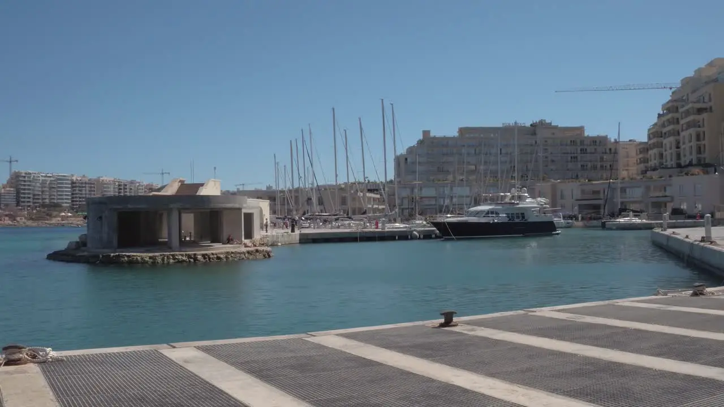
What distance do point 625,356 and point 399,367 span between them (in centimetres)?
314

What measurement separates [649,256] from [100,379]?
1717 inches

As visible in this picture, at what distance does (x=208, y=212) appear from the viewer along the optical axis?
176ft

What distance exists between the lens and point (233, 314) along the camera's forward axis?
2234 cm

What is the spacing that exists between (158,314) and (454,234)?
5254 cm

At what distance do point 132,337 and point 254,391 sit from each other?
11559 mm

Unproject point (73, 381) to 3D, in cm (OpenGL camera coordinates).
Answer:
(-356, -220, -865)

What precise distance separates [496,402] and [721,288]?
12634mm

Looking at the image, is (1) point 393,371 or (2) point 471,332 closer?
(1) point 393,371

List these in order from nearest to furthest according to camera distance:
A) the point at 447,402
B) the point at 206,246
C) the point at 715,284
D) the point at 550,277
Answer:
the point at 447,402, the point at 715,284, the point at 550,277, the point at 206,246

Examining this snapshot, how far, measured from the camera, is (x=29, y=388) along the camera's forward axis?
827cm

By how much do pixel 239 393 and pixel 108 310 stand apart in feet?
58.1

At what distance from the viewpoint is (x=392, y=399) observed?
7.71m

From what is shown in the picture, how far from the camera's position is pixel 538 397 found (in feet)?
25.2

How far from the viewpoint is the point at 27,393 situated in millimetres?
7992

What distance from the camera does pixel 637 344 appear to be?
412 inches

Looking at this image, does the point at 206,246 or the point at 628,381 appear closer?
the point at 628,381

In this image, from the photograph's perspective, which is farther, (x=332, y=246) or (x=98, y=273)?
(x=332, y=246)

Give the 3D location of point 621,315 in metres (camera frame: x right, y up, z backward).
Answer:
(4.96, -2.14, -13.38)

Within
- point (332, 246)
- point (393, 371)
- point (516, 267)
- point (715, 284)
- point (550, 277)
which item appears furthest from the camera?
point (332, 246)

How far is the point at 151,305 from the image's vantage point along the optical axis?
2514cm

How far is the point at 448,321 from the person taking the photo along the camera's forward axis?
12.7 m

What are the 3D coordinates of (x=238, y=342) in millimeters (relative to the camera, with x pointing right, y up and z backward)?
(-2000, -2266, -11383)
